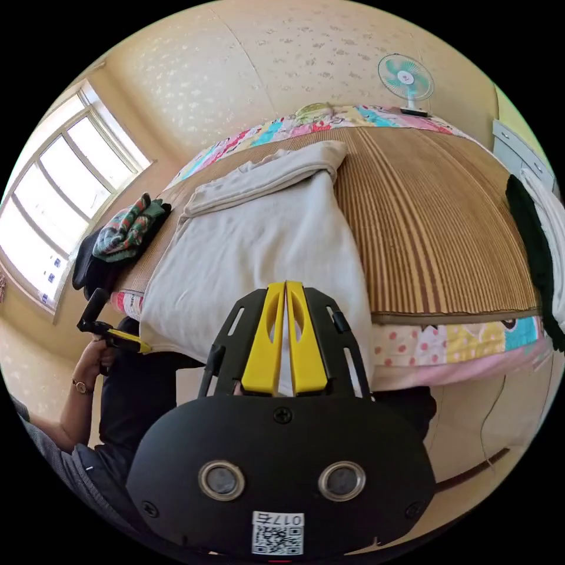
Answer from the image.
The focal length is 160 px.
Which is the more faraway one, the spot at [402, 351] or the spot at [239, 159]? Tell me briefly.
The spot at [239, 159] is the farther one.
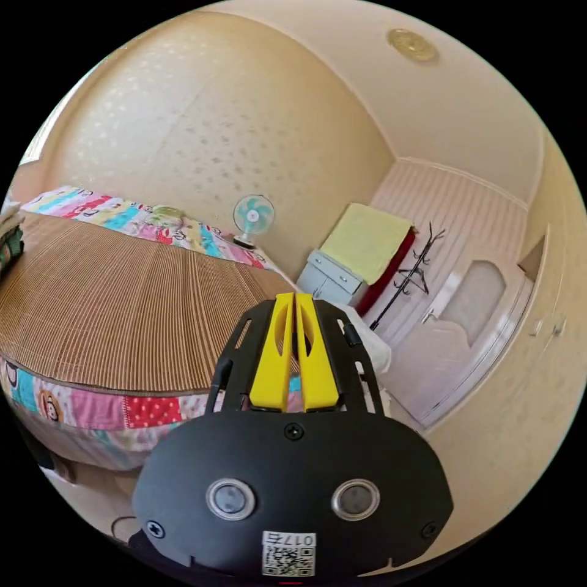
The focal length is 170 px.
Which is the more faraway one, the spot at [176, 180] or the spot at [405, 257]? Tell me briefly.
The spot at [405, 257] is the farther one.
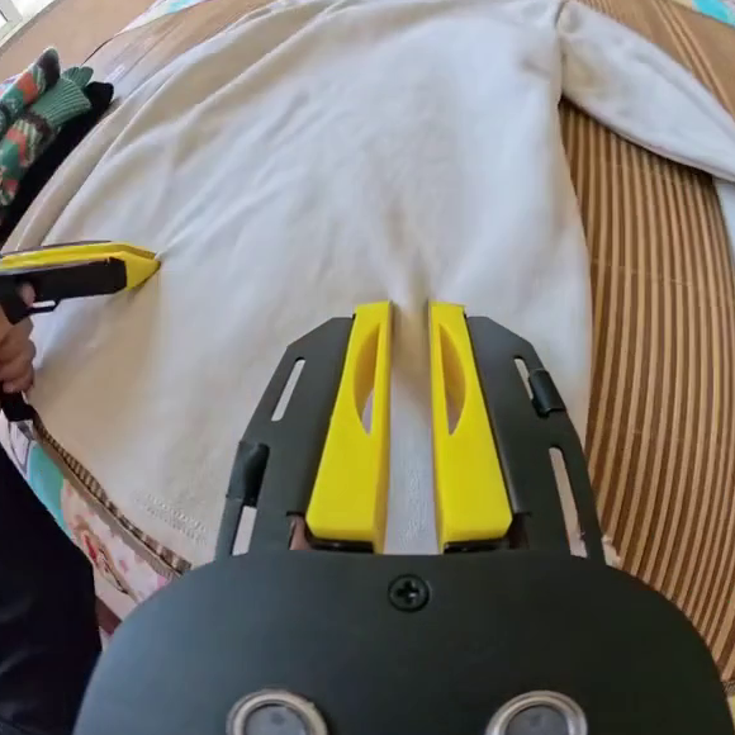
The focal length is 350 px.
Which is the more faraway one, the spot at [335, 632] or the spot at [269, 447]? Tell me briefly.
The spot at [269, 447] is the farther one.
